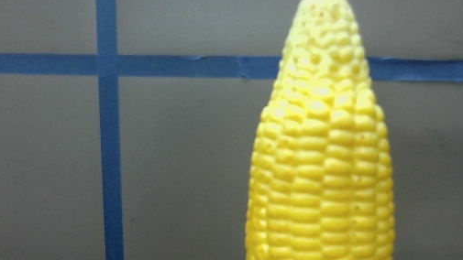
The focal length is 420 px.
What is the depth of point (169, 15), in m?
0.19
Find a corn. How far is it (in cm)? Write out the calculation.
Position in the image: (319, 227)
Edges: (250, 176), (391, 176)
Apparent span = 391 - 250 = 141 px
Physical span ~ 3.9 cm
Depth = focal length * physical span / apparent span = 420 * 3.9 / 141 = 11.6 cm
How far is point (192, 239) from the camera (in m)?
0.20
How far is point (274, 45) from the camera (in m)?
0.19
